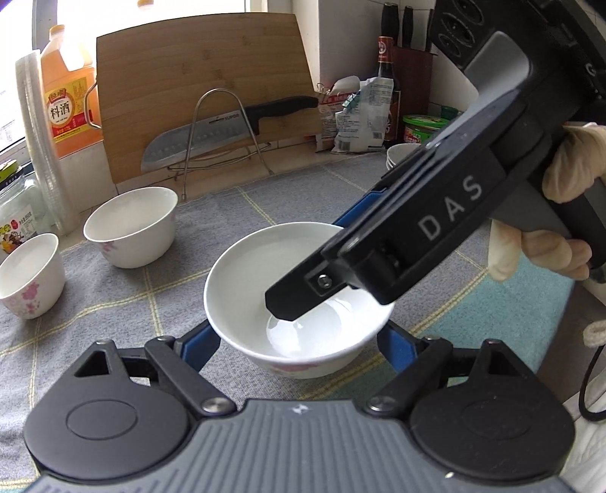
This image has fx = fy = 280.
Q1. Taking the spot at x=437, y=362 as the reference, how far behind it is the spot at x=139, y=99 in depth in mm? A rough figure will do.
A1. 232

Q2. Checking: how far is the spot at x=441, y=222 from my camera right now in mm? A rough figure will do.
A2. 59

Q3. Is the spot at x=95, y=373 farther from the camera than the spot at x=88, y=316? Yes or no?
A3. no

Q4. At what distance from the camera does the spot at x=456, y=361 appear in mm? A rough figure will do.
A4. 85

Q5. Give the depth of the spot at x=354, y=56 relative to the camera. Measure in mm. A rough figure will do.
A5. 504

